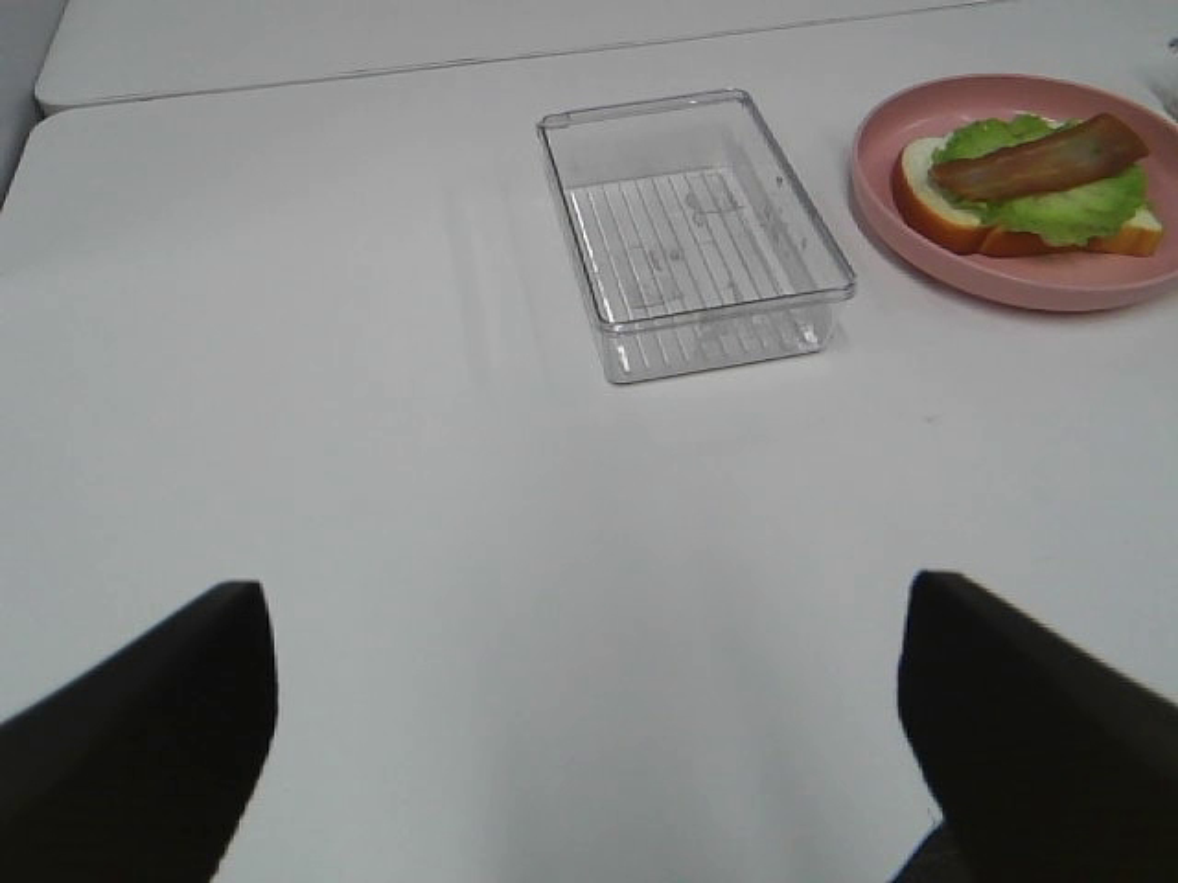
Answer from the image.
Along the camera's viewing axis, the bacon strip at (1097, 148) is 20.9 inches out.
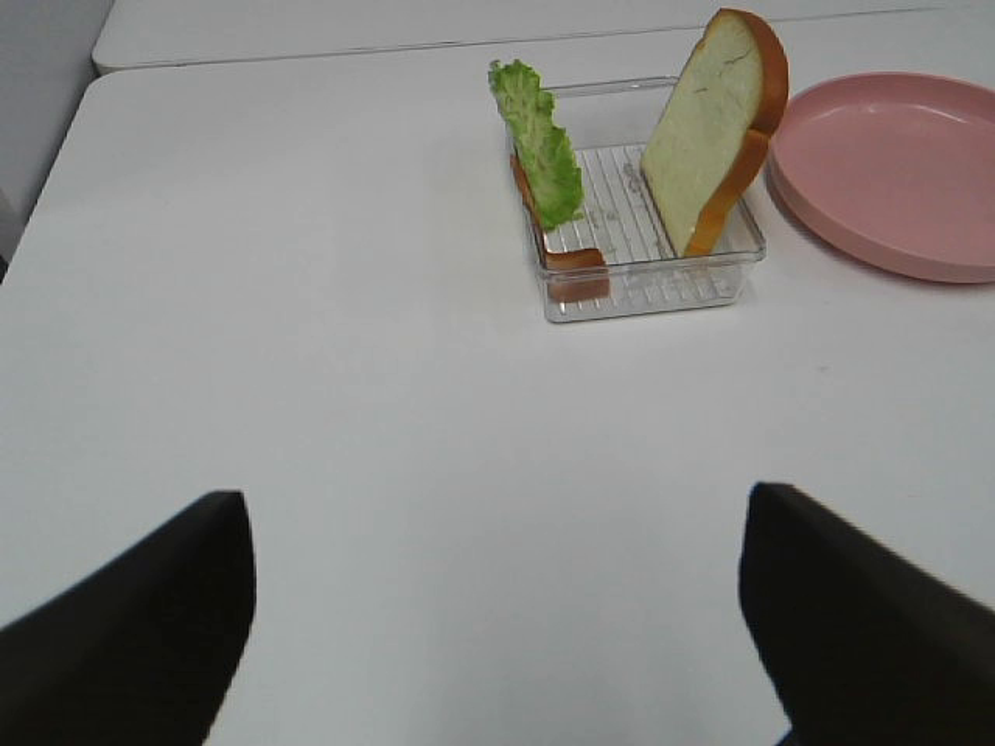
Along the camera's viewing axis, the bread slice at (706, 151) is 18.5 inches out.
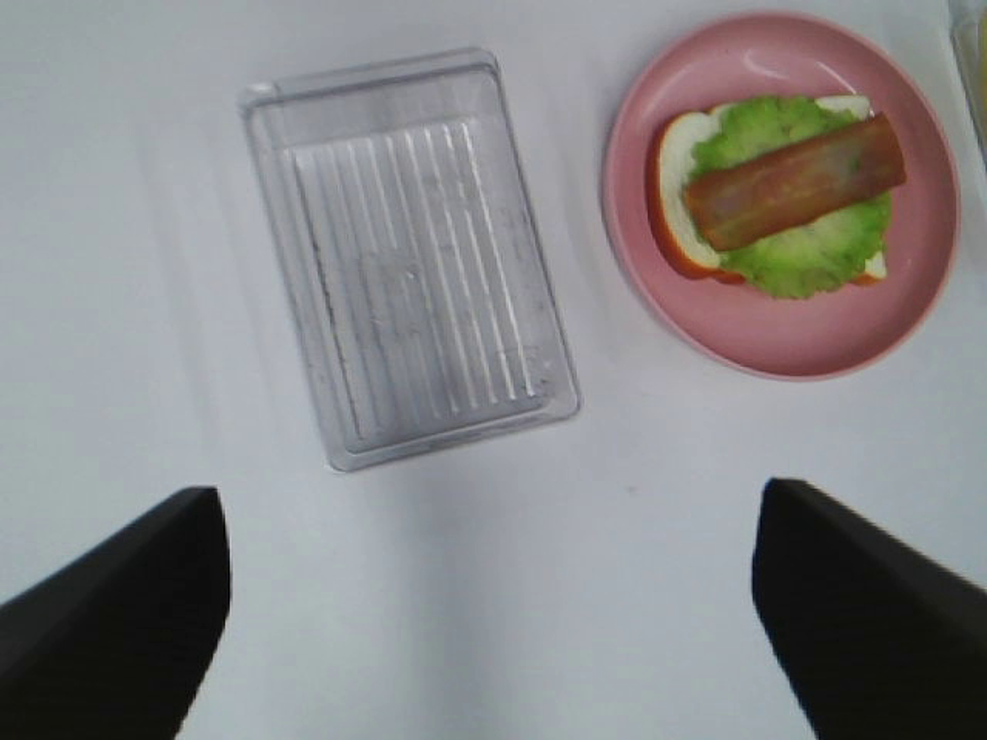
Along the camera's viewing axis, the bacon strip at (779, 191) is 16.5 inches out.
